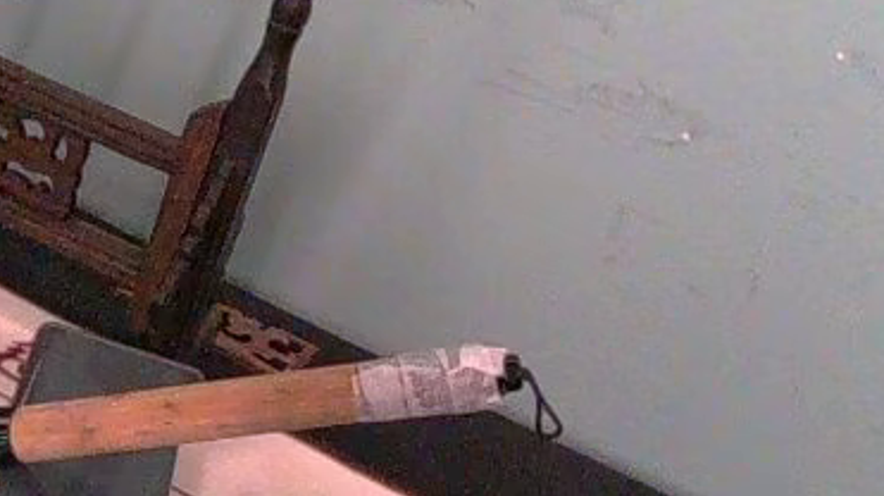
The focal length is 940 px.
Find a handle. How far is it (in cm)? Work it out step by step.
Position in the image: (442, 382)
Opposite edges: (10, 436), (506, 374)
Size in the image = √((506 − 10)² + (436 − 374)²) = 500 px
True size ≈ 11.5 cm
Depth = focal length × true size ÷ size in the image = 940 × 11.5 ÷ 500 = 21.6 cm
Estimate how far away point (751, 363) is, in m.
0.413
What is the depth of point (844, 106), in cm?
36.7
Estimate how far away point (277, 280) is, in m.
0.463
